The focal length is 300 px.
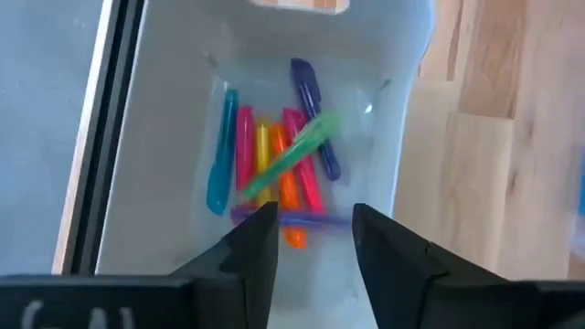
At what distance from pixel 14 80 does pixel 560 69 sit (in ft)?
2.577

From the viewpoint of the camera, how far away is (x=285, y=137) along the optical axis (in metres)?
0.204

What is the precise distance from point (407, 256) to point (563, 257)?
193mm

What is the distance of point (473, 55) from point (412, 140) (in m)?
0.073

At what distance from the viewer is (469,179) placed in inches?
7.78

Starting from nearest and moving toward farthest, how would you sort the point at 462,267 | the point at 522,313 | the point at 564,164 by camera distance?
1. the point at 522,313
2. the point at 462,267
3. the point at 564,164

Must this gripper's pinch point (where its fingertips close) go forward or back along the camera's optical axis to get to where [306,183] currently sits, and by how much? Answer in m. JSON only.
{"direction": "forward", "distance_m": 0.088}

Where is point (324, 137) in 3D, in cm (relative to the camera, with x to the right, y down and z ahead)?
(1.9, -2.0, 19.2)

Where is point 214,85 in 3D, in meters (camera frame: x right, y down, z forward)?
(-0.057, -0.059, 0.210)

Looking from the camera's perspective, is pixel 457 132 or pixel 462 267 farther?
pixel 457 132

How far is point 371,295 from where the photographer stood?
8.9cm

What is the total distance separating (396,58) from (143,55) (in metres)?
0.134

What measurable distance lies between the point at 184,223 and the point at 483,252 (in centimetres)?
20.0

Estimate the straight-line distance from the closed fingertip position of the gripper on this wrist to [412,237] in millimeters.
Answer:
38

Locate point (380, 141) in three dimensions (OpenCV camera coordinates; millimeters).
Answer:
(57, -18, 197)

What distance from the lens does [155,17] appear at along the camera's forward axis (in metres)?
0.144

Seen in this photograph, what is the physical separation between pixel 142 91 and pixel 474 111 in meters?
0.206

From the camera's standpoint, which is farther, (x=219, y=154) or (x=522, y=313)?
(x=219, y=154)

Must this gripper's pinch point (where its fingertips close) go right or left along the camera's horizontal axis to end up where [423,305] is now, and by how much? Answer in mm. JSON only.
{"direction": "right", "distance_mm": 17}

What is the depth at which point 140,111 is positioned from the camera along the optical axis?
147 millimetres

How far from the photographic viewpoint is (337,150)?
0.673 ft

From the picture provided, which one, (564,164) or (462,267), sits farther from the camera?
(564,164)

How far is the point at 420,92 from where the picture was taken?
205mm

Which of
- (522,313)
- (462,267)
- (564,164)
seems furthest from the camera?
(564,164)

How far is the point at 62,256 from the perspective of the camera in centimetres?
19.8

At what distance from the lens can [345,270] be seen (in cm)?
19.9

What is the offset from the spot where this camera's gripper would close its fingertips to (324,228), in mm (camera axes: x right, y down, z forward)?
(10, 22, 91)
